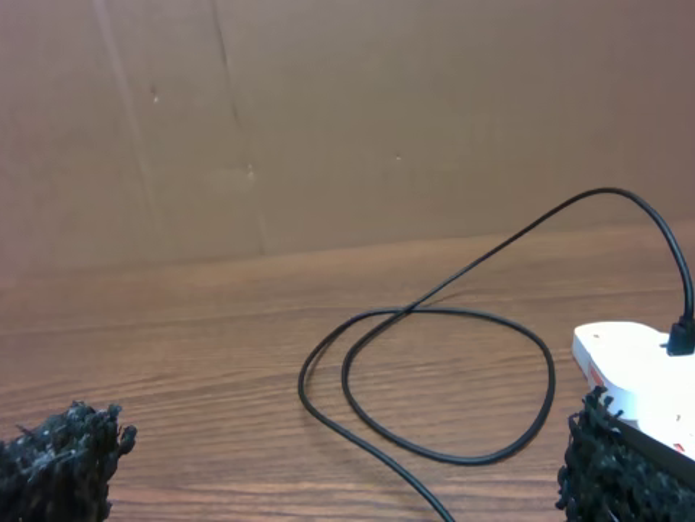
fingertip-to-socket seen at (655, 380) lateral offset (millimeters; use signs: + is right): 185
